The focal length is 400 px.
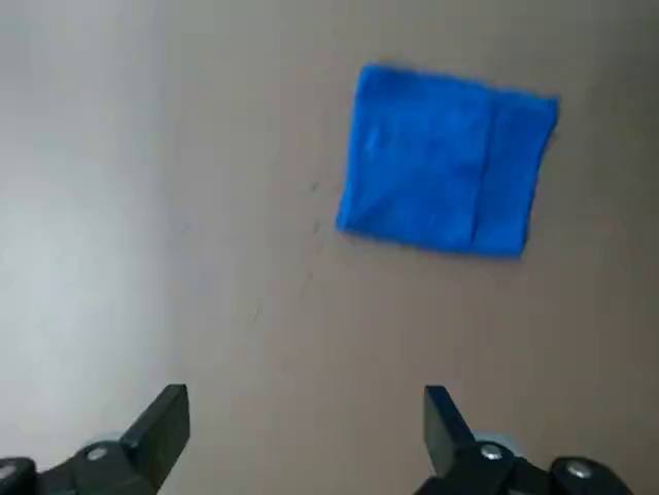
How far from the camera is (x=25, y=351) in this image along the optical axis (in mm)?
365

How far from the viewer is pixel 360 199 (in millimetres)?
342

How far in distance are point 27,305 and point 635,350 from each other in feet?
1.917

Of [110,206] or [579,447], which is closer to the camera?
[110,206]

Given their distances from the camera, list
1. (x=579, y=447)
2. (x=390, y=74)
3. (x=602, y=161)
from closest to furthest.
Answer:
(x=390, y=74), (x=602, y=161), (x=579, y=447)

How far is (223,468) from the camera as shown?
0.397m

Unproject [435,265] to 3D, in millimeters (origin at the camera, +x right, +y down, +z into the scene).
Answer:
(97, 15, 371)

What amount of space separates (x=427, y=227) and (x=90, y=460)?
304mm

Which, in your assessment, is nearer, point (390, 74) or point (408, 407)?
point (390, 74)

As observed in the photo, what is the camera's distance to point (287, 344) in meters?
0.377

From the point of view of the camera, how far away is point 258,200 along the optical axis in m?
0.351

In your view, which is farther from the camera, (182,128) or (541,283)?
(541,283)

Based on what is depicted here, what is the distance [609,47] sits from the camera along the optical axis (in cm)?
34.4

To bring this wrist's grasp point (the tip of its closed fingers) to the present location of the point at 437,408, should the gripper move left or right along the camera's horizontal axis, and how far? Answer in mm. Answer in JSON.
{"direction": "right", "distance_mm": 41}

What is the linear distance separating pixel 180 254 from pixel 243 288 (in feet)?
0.208

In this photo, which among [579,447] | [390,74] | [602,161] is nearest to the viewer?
[390,74]

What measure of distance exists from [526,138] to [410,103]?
10.8 centimetres

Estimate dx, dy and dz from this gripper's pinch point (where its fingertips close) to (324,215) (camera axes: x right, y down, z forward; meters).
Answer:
(0.003, -0.085, 0.201)

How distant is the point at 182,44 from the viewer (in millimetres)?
325

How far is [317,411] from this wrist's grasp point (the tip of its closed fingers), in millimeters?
258

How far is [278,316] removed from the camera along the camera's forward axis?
37.1cm

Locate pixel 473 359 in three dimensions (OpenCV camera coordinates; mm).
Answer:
(140, 108, 390)

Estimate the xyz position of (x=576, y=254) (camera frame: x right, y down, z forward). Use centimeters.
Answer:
(23.3, 0.5, 37.6)

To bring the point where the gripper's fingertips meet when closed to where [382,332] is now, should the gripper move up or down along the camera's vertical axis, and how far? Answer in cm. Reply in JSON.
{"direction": "down", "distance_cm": 2.5}

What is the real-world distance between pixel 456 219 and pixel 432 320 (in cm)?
9.9

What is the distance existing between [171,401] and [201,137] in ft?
0.867

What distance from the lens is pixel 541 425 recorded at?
407 mm
